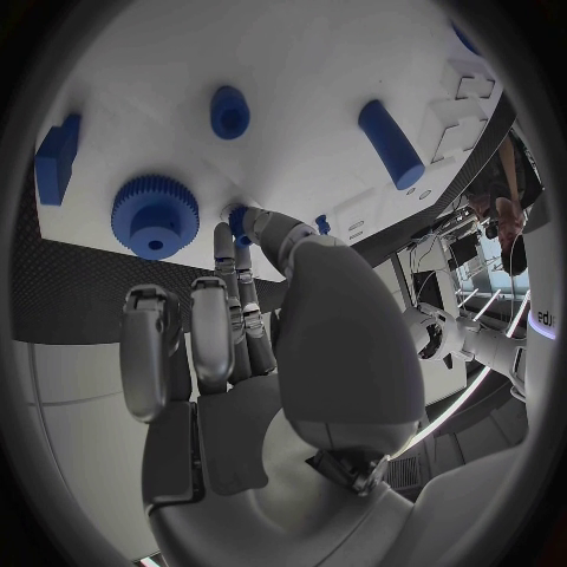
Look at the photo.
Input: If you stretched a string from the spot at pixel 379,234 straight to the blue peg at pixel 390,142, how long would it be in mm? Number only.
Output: 332
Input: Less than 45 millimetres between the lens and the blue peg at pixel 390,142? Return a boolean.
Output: False
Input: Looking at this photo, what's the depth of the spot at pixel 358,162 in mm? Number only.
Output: 111
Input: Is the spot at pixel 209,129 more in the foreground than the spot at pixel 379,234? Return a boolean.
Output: True
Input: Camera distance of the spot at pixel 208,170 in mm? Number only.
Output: 84
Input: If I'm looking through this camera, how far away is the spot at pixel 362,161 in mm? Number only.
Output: 110
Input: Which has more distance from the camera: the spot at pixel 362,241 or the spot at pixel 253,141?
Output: spot at pixel 362,241
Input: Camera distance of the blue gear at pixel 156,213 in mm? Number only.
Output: 75
